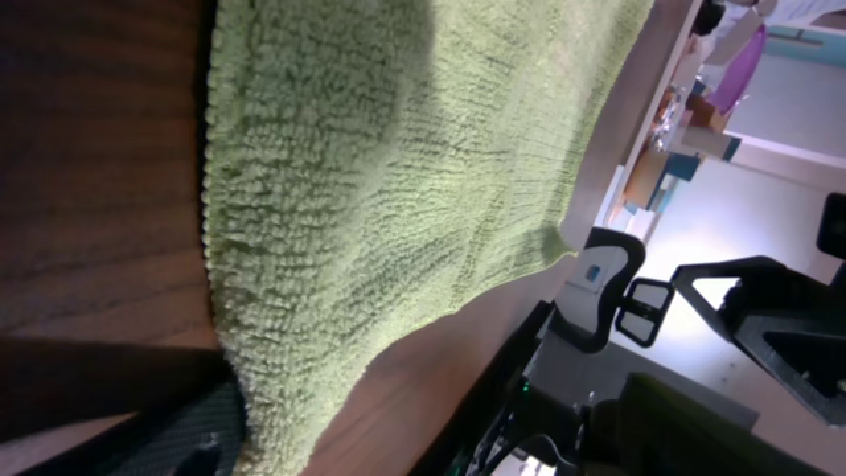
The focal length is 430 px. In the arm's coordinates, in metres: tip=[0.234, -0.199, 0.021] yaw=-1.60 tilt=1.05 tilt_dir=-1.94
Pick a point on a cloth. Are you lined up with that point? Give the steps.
Cloth: pixel (403, 111)
Where the gripper would land if lowered straight down: (336, 339)
Gap right in the image ~ 0.037 m
Gap up in the image ~ 0.043 m
Image right, in the arm's axes = (cos(yaw), sin(yaw)) = (cos(-1.60), sin(-1.60)) = (-0.029, -1.000)
Image up, in the arm's axes = (-sin(yaw), cos(yaw)) = (1.000, -0.029)
Move = gap right * image right + gap up * image up = 0.037 * (-0.029, -1.000) + 0.043 * (1.000, -0.029) = (0.042, -0.038) m
New position = tip + move = (0.234, -0.199) + (0.042, -0.038) = (0.276, -0.237) m
Distance to move = sqrt(0.042**2 + (-0.038)**2) = 0.057 m
Lined up (within 0.02 m)? 0.057 >= 0.02, so no
